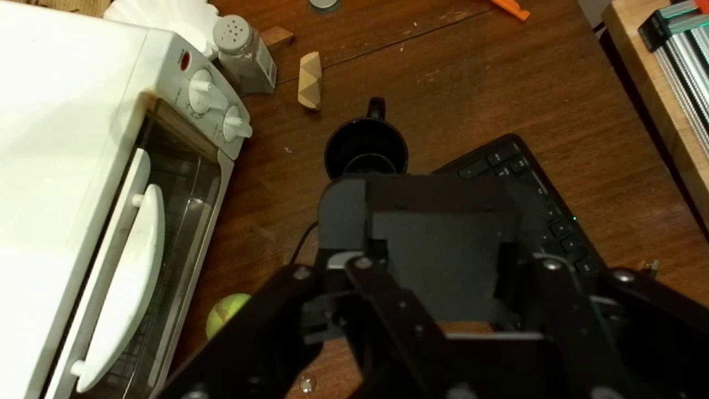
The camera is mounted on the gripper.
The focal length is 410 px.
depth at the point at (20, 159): 29.9 cm
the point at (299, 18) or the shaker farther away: The point at (299, 18)
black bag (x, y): No black bag visible
